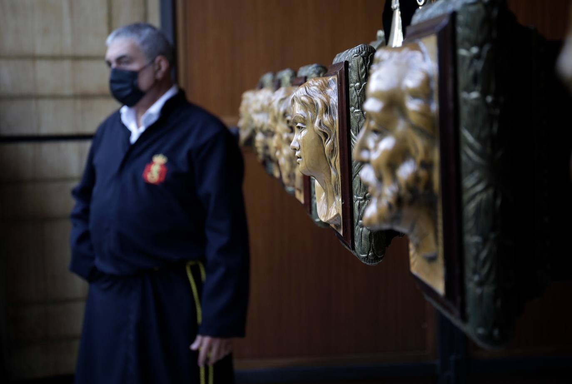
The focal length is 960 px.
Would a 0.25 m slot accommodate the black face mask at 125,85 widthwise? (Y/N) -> Y
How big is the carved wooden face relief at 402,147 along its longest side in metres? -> ~0.31 m
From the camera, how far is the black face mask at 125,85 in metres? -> ~2.75 m
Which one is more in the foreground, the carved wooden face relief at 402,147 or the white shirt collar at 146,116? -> The carved wooden face relief
